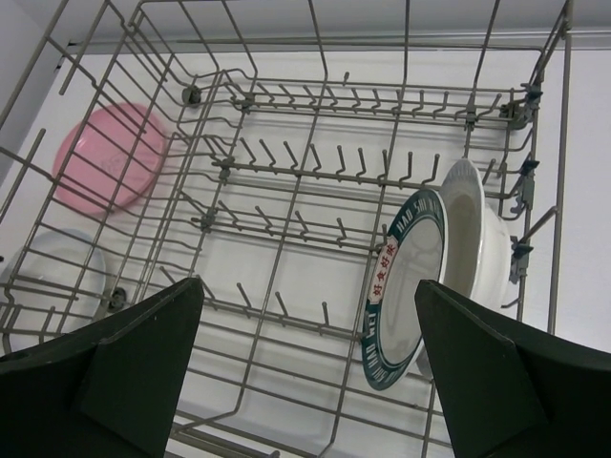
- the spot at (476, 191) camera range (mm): 260
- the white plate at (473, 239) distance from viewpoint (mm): 254
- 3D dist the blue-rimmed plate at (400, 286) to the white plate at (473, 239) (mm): 124
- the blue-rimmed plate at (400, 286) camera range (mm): 367
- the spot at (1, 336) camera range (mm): 409
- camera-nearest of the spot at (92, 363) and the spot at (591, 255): spot at (92, 363)
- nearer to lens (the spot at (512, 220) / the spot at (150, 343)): spot at (150, 343)
